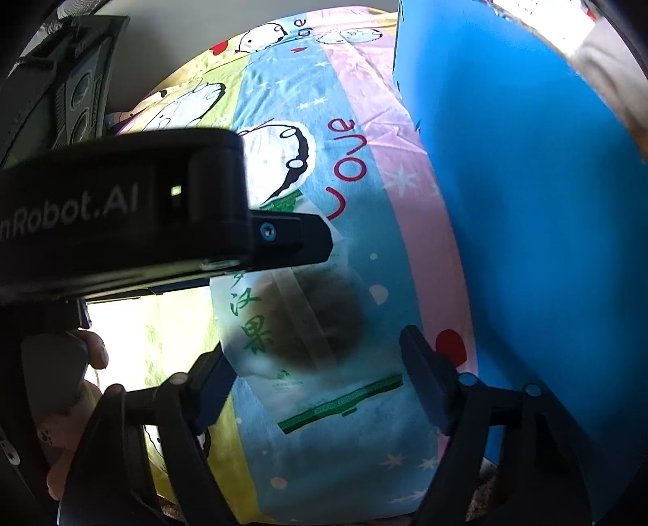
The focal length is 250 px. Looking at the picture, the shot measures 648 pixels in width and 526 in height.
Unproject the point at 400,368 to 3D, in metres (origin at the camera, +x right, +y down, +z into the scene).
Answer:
(0.035, 0.049, 0.104)

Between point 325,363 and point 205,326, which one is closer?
point 325,363

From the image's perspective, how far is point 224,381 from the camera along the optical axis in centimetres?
8.5

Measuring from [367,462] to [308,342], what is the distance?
0.086 metres

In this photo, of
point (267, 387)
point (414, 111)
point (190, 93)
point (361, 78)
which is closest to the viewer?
point (267, 387)

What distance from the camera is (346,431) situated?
11.2 centimetres

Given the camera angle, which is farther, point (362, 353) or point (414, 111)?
point (414, 111)

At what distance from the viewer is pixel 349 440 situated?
0.110m

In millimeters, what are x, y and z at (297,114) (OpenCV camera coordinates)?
(-26, -136, 196)

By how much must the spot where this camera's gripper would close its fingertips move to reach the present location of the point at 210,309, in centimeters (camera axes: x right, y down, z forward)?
(-7.6, -0.7, 1.7)

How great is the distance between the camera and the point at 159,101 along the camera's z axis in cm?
30.6

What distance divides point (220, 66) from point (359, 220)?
0.407 m

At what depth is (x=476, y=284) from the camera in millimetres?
115

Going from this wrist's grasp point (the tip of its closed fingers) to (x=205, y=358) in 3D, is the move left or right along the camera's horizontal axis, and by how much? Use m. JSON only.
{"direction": "left", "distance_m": 0.049}

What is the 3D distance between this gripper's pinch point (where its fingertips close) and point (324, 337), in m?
0.037

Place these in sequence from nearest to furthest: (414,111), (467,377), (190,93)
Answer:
(467,377) → (414,111) → (190,93)

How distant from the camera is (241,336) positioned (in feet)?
0.297

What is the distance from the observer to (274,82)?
22.8 cm

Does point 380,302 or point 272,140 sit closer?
point 380,302

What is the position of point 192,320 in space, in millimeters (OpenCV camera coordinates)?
(-90, 38, 146)

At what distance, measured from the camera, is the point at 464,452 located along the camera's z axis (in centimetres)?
4.3

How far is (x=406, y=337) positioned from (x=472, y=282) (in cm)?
5.4

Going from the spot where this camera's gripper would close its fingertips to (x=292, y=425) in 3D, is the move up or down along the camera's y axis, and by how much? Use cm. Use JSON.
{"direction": "down", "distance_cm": 3.7}

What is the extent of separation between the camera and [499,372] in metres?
0.087

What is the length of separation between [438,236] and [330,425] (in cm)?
12.6

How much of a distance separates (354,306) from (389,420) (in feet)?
0.235
